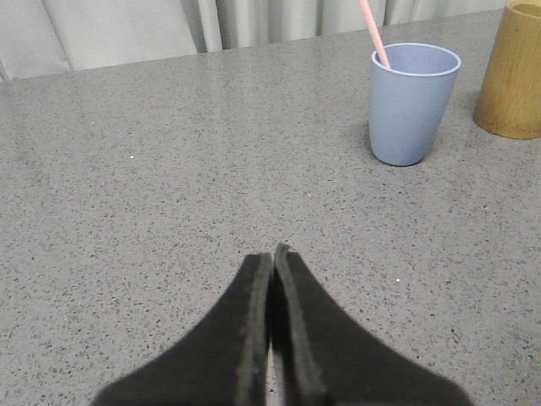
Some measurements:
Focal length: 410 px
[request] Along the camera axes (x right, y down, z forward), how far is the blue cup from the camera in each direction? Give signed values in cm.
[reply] (12.2, -8.0, 36.6)
